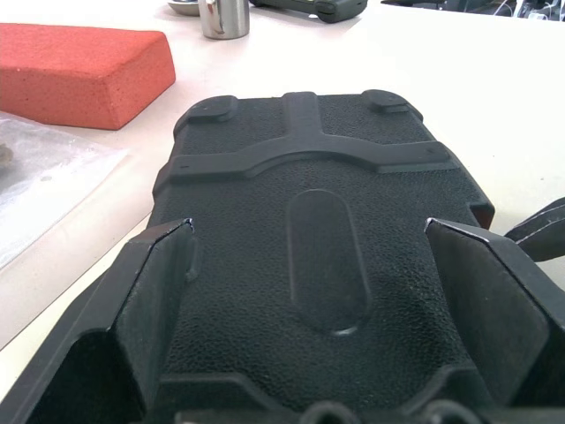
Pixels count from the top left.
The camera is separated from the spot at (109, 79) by 27 cm.
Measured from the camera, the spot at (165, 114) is 30 cm away.
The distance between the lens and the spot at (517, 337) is 6 cm.
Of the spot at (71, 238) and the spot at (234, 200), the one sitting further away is the spot at (71, 238).
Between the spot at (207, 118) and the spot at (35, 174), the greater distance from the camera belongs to the spot at (35, 174).
